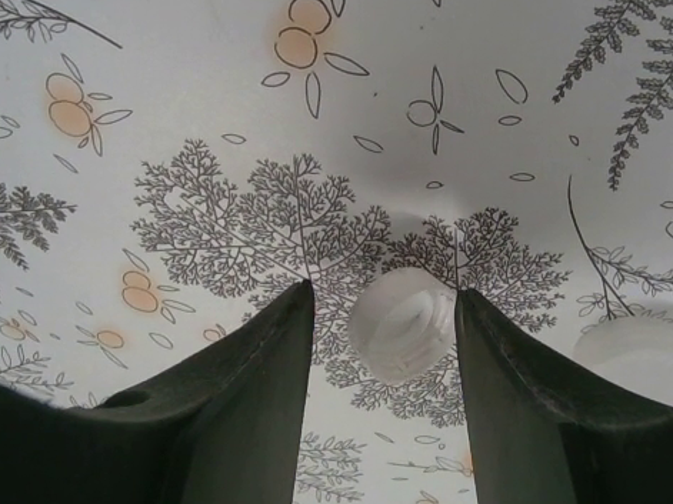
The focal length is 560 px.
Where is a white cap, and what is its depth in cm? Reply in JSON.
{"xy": [402, 321], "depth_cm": 14.0}
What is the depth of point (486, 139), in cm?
13.2
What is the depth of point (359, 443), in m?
0.205
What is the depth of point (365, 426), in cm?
19.9
